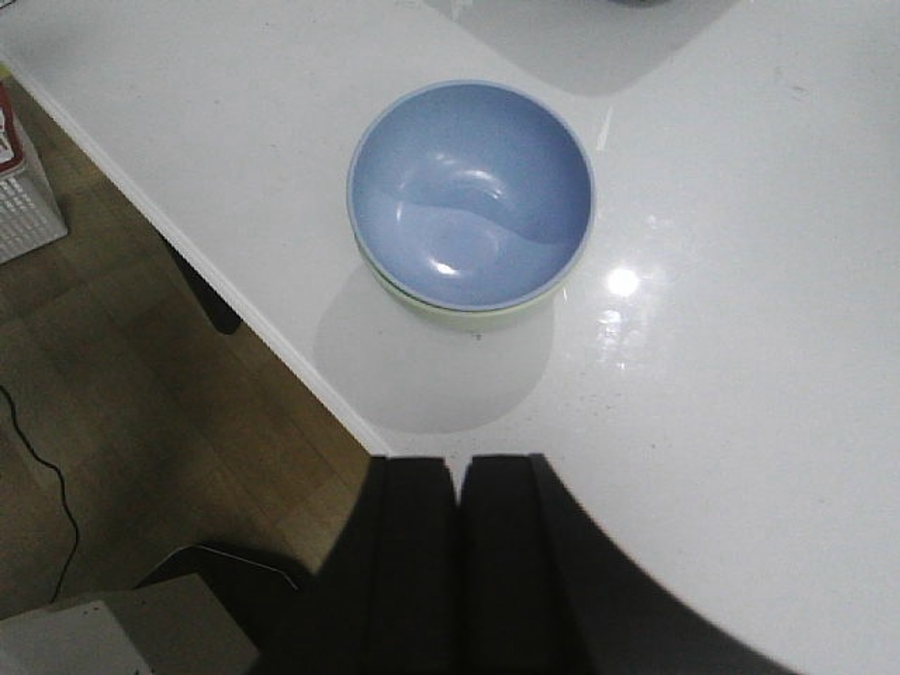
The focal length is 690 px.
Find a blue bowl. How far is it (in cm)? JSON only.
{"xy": [470, 200], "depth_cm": 43.5}
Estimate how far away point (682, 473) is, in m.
0.37
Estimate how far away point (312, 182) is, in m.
0.47
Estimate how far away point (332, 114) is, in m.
0.50
